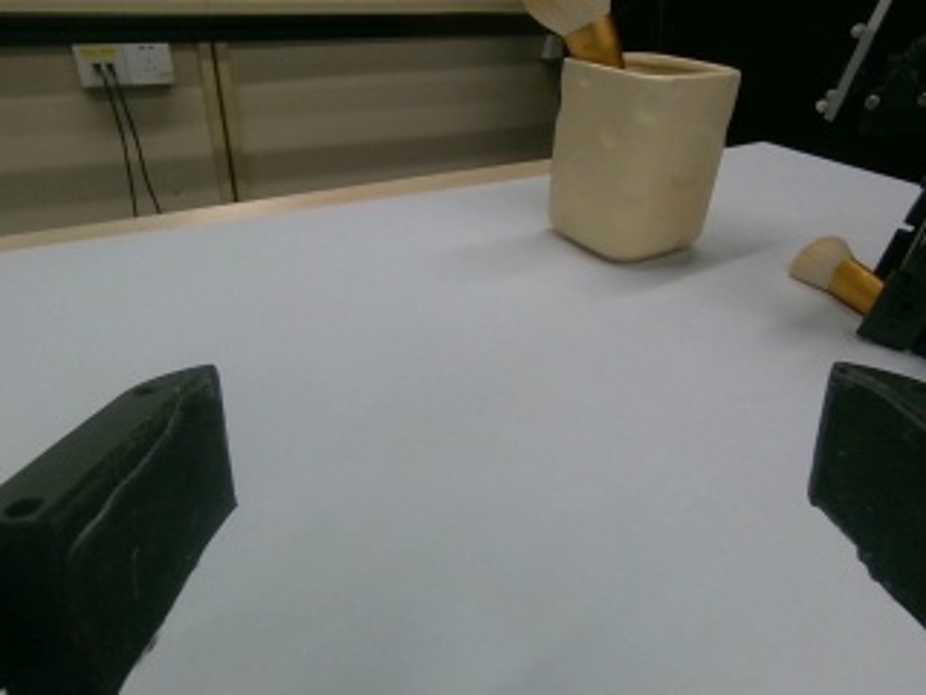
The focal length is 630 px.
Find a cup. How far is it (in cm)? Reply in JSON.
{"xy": [643, 123], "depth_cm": 33.5}
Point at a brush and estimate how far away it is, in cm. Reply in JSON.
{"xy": [826, 267], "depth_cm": 35.4}
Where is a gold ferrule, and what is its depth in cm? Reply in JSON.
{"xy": [591, 41], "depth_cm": 35.5}
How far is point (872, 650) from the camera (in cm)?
17.2
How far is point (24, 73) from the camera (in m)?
1.17
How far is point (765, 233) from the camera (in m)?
0.44
